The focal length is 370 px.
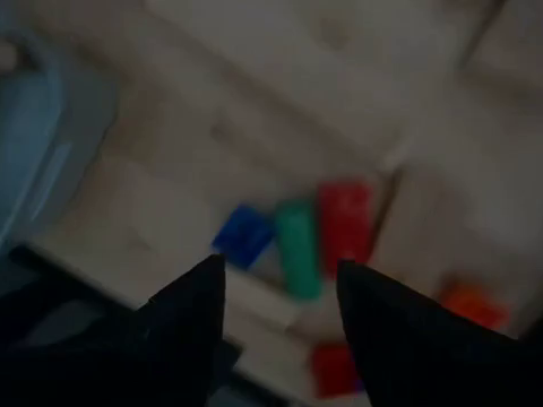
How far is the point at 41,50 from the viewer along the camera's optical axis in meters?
0.190

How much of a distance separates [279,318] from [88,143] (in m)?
0.184

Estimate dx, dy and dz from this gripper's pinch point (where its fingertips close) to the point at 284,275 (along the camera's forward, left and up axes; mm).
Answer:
(140, -4, -29)

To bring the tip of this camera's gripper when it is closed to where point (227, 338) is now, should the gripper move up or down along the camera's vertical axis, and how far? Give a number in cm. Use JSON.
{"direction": "down", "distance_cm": 8.8}

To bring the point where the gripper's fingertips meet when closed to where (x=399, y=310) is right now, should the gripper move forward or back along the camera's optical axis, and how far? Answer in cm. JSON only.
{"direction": "back", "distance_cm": 3.8}

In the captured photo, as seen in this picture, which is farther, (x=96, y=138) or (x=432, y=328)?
(x=96, y=138)

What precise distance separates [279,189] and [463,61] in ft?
0.469

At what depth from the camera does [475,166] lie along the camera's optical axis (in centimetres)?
25.4

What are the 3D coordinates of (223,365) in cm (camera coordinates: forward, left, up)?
(29.6, 4.0, -13.3)

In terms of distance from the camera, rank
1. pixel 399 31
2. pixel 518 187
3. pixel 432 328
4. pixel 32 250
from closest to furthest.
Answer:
pixel 432 328 → pixel 399 31 → pixel 518 187 → pixel 32 250

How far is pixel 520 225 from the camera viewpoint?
26.3 cm

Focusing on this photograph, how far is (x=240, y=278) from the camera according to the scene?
26.4 cm

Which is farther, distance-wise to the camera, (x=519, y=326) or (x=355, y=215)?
(x=519, y=326)

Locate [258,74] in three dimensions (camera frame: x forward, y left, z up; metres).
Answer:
(0.244, 0.009, 0.086)

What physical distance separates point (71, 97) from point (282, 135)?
131 millimetres

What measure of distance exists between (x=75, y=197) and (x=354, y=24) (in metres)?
0.230

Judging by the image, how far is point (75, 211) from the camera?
272 millimetres

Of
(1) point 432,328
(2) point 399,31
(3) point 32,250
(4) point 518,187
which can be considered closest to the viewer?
(1) point 432,328

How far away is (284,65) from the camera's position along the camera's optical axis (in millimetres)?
242

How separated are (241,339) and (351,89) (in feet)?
0.664

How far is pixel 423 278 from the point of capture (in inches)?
10.29

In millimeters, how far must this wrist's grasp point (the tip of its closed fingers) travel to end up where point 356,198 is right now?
150

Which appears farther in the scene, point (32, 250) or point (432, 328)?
point (32, 250)

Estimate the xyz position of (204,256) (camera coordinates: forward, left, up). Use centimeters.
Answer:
(27.7, 5.2, -4.0)

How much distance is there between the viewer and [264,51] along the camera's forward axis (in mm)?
240

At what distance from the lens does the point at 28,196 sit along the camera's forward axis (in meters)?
0.192

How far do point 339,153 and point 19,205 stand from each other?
0.649 ft
